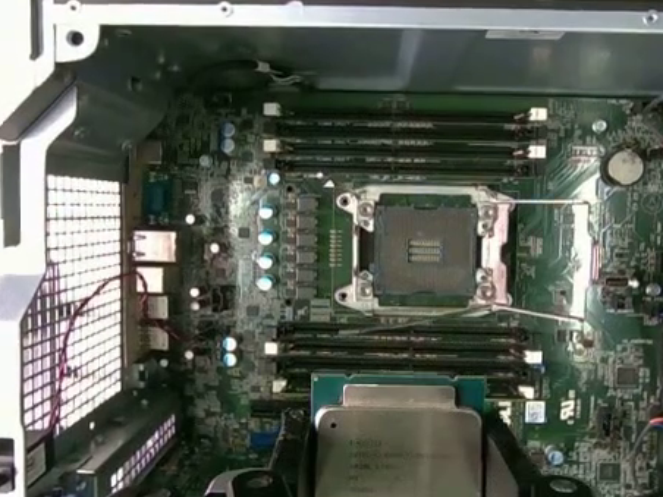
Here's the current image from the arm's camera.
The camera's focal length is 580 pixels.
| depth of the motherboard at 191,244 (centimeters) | 34.6 |
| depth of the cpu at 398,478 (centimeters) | 14.6 |
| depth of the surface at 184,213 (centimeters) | 34.6 |
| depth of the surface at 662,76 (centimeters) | 26.4 |
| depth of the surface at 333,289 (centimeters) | 34.3 |
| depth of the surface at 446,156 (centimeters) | 33.2 |
